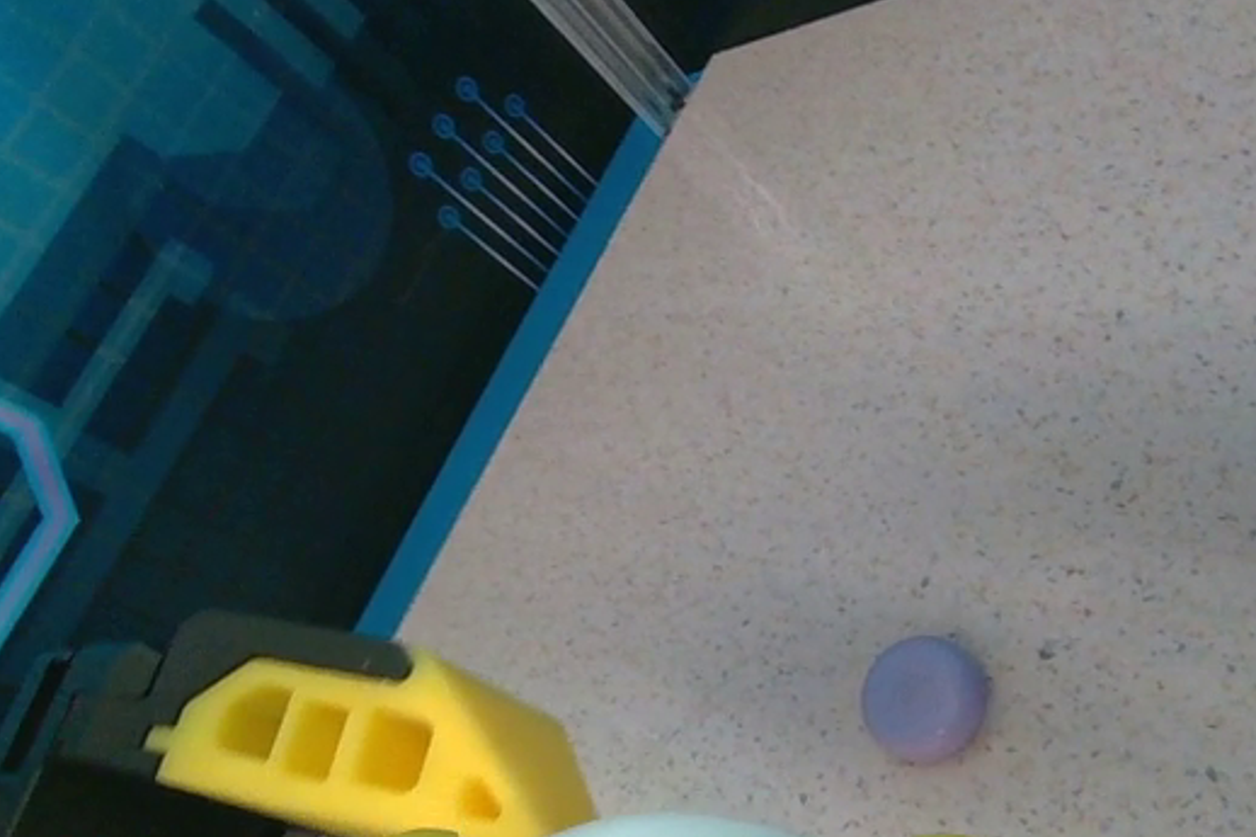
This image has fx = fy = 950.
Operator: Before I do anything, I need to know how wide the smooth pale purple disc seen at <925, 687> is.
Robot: Around 0.047 m across.
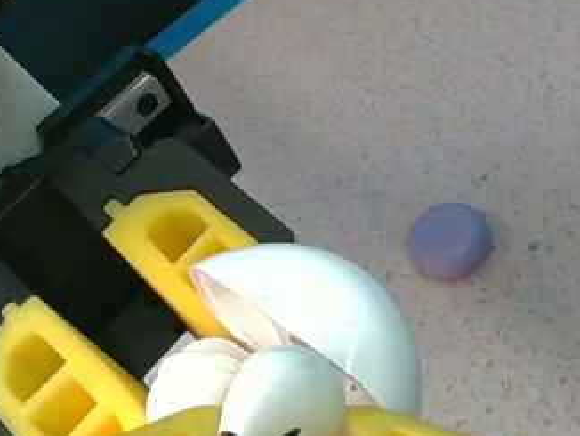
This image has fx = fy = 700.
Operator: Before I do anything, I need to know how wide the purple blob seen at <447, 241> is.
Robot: Around 0.049 m across.
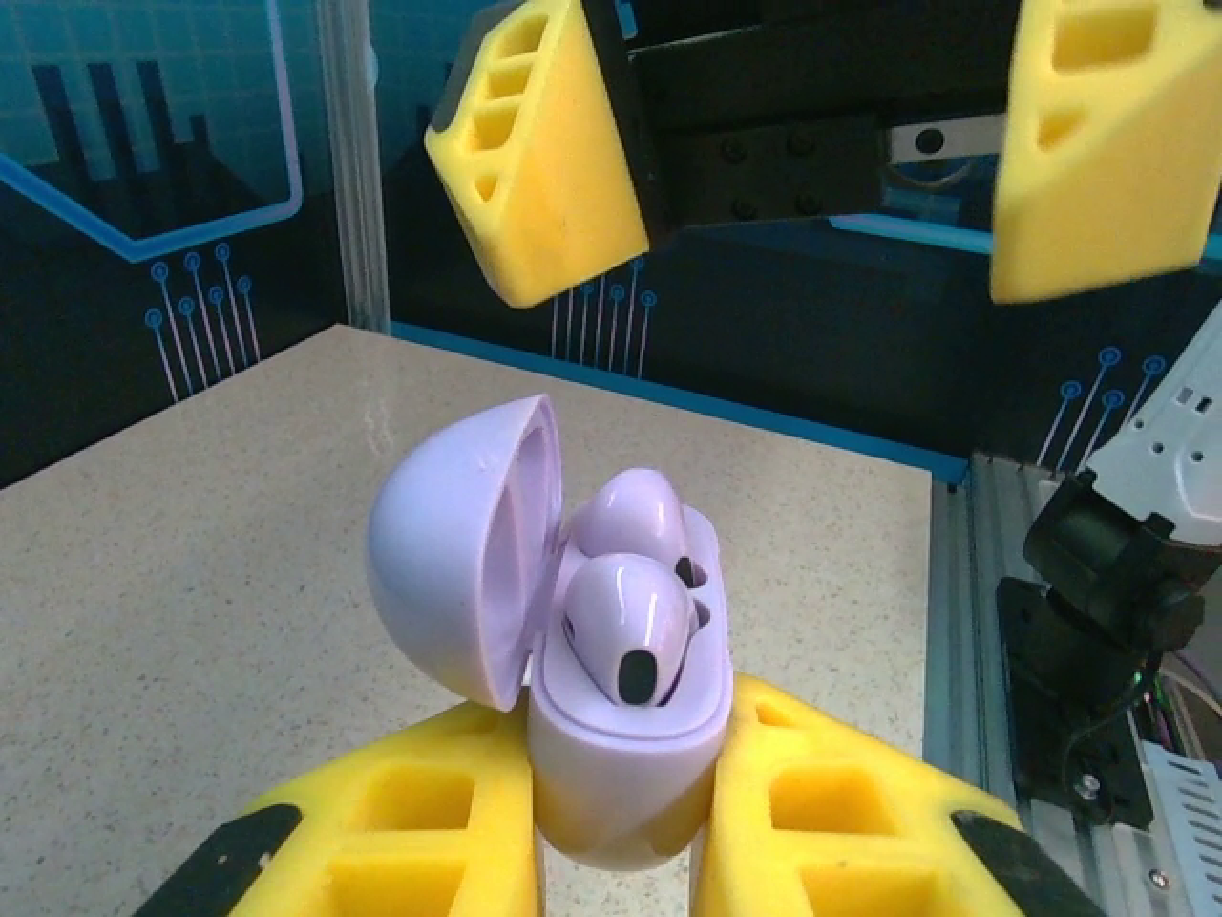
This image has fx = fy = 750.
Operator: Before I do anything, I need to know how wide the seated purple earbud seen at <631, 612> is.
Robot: Around 0.013 m across.
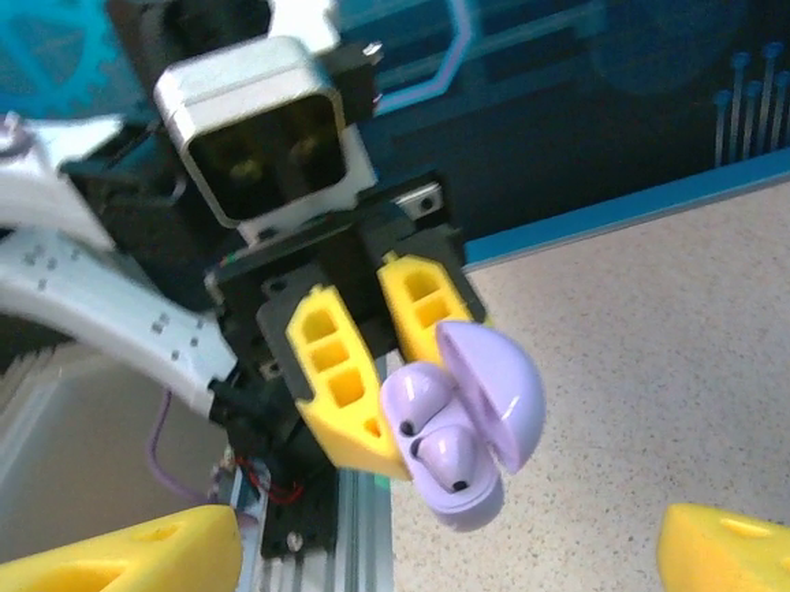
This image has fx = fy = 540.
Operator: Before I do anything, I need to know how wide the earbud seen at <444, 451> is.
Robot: Around 0.014 m across.
